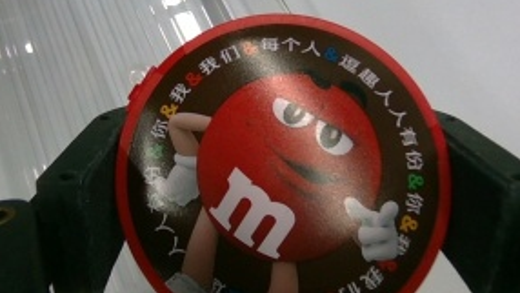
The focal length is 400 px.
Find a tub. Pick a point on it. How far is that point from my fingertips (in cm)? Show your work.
Where the fingertips would meet: pixel (268, 128), depth ≈ 11.2 cm
Tub: pixel (280, 179), depth ≈ 6.6 cm
Forward = object depth - fingertip depth = 6.6 - 11.2 = -4.6 cm
Right of the fingertips ≈ -0.2 cm
Down from the fingertips ≈ 0.6 cm
Total distance = sqrt(forward^2 + right^2 + down^2) = sqrt((-4.6)^2 + (-0.2)^2 + 0.6^2) = 4.6 cm
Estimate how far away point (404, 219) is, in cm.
6.6
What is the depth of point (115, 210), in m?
0.072
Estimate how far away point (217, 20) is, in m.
0.274
